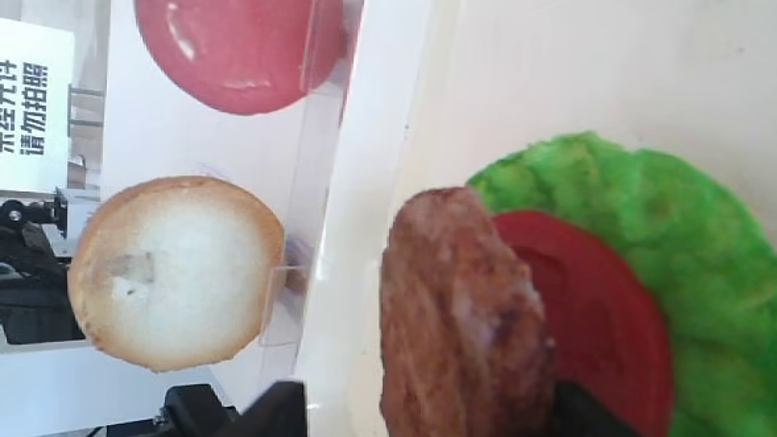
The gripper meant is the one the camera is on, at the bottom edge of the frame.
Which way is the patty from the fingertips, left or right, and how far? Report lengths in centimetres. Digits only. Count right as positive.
0.7
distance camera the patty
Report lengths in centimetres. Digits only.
11.4
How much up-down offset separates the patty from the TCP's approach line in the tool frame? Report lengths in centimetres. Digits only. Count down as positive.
-1.0
